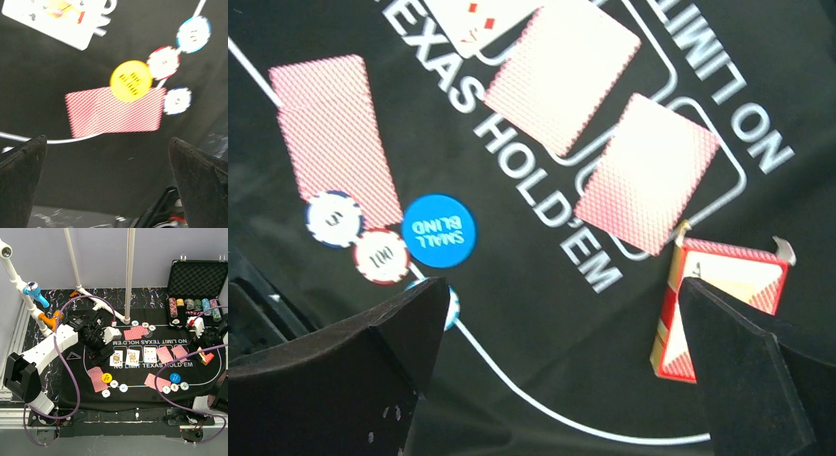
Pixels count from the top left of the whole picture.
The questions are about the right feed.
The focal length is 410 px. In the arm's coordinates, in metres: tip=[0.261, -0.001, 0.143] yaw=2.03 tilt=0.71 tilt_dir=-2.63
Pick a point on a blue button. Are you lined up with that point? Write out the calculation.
Blue button: at (438, 231)
Where the gripper would land if it went straight down: (571, 228)
Error right in the picture ≈ -0.090 m
Error up in the picture ≈ -0.002 m
Picture right, in the arm's axes = (cos(yaw), sin(yaw)) = (cos(2.03), sin(2.03)) = (-0.443, 0.896)
Picture up, in the arm's axes = (-sin(yaw), cos(yaw)) = (-0.896, -0.443)
Move = error right × picture right + error up × picture up = -0.090 × (-0.443, 0.896) + (-0.002) × (-0.896, -0.443) = (0.042, -0.080) m
Target = tip + move = (0.261, -0.001) + (0.042, -0.080) = (0.303, -0.081) m
Length of the move = √(0.042² + (-0.080)²) = 0.090 m
Lined up (within 0.02 m)? 0.090 ≥ 0.02, so no
